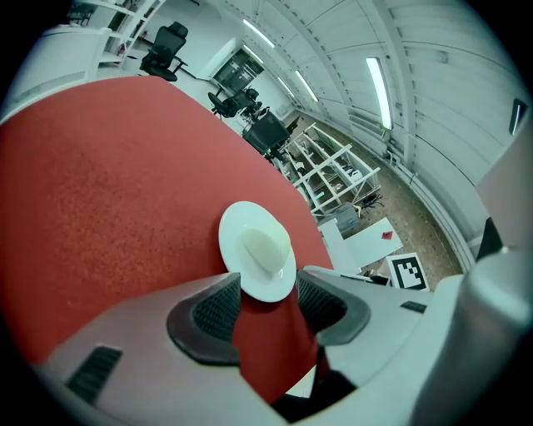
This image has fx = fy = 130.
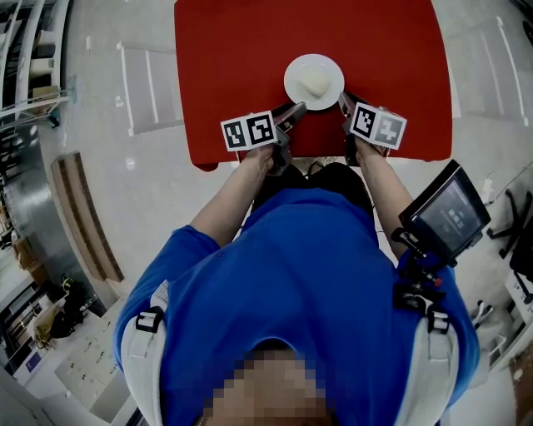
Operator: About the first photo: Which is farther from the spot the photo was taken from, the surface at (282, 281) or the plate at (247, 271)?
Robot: the surface at (282, 281)
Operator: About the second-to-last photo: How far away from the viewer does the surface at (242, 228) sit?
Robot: 16.1 cm
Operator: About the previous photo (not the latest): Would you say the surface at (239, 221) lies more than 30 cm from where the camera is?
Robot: no
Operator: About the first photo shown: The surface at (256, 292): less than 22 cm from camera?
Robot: yes
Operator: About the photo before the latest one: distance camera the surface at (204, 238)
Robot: 11.9 cm
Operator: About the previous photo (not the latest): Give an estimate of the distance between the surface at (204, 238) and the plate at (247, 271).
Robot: 5.9 cm
